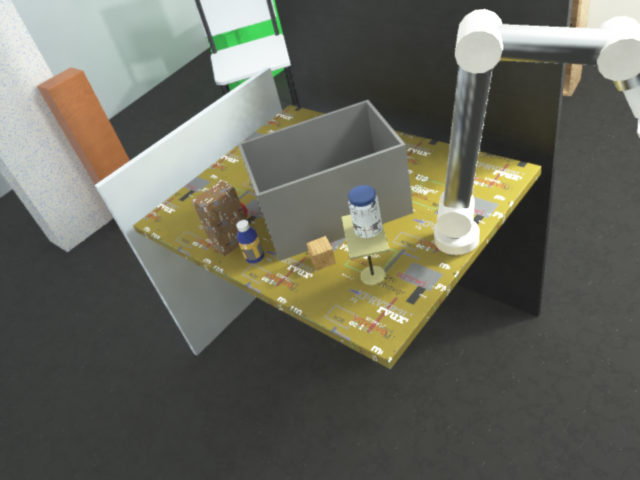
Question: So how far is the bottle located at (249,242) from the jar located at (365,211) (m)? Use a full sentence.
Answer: The distance of the bottle located at (249,242) from the jar located at (365,211) is about 0.37 meters.

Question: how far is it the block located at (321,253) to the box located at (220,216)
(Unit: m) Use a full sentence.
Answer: Measured point to point, the block located at (321,253) and the box located at (220,216) are 0.29 meters apart.

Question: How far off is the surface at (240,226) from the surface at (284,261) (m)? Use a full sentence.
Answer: A string stretched from the surface at (284,261) to the surface at (240,226) would measure 0.15 meters.

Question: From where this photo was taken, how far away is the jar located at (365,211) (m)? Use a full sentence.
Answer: The distance between the lens and the jar located at (365,211) is 1.18 meters.

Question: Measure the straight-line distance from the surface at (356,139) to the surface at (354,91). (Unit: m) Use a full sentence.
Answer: distance from the surface at (356,139) to the surface at (354,91) is roughly 0.37 meters

